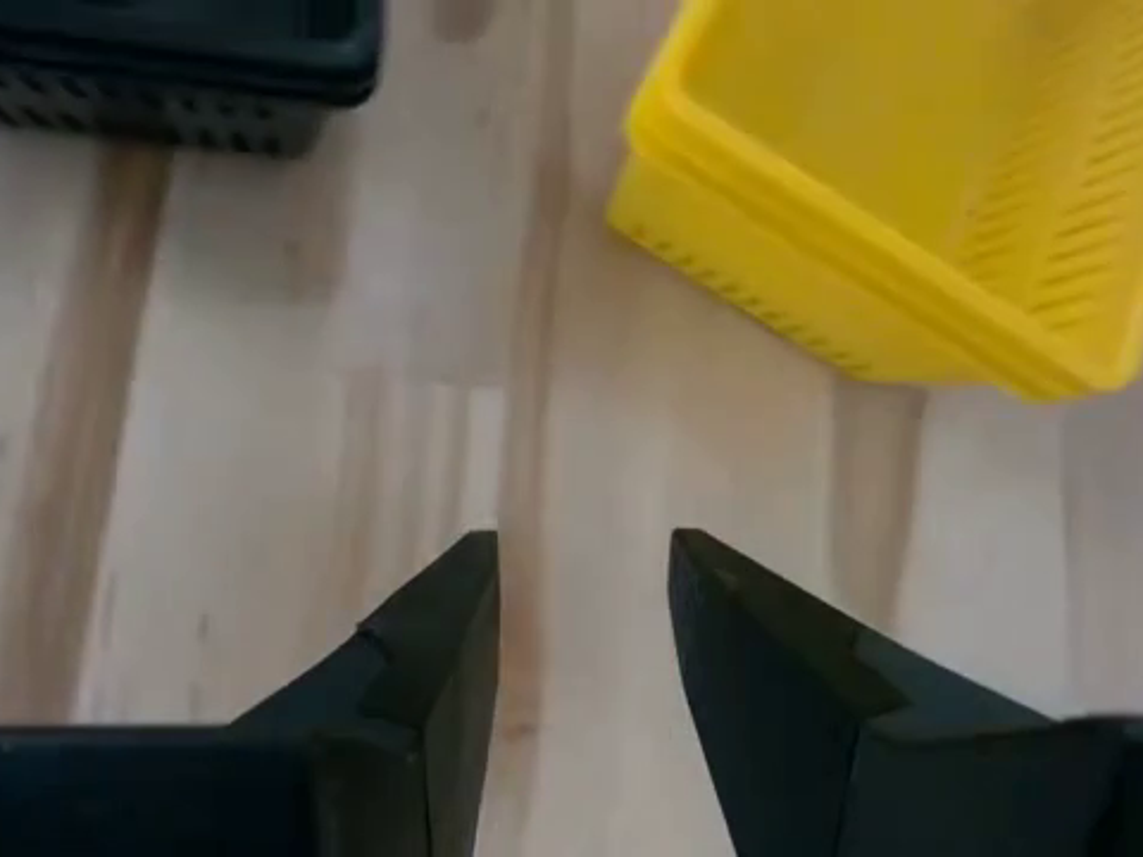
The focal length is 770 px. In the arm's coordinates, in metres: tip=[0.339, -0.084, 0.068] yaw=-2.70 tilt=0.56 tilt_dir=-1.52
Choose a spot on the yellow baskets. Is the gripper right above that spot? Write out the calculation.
Yellow baskets: at (946, 194)
Spot straight below the gripper: (484, 568)
Offset right in the picture: about 0.148 m
Offset up in the picture: about 0.116 m
Picture right, in the arm's axes = (cos(yaw), sin(yaw)) = (cos(-2.70), sin(-2.70)) = (-0.904, -0.427)
Picture up, in the arm's axes = (-sin(yaw), cos(yaw)) = (0.427, -0.904)
Move = offset right * picture right + offset up * picture up = 0.148 * (-0.904, -0.427) + 0.116 * (0.427, -0.904) = (-0.084, -0.168) m
Target = tip + move = (0.339, -0.084) + (-0.084, -0.168) = (0.255, -0.252) m
Length of the move = sqrt((-0.084)^2 + (-0.168)^2) = 0.188 m
Lined up (within 0.02 m)? 0.188 >= 0.02, so no
